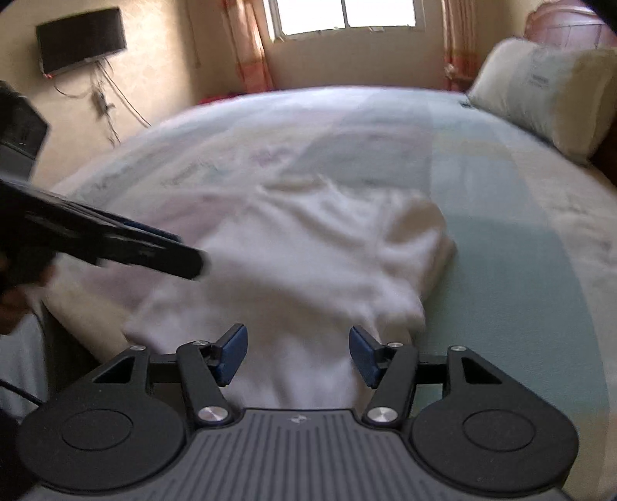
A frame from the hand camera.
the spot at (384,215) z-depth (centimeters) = 26
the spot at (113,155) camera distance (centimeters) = 102
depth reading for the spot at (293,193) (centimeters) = 34
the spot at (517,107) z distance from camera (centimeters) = 57
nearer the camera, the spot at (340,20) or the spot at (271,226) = spot at (271,226)
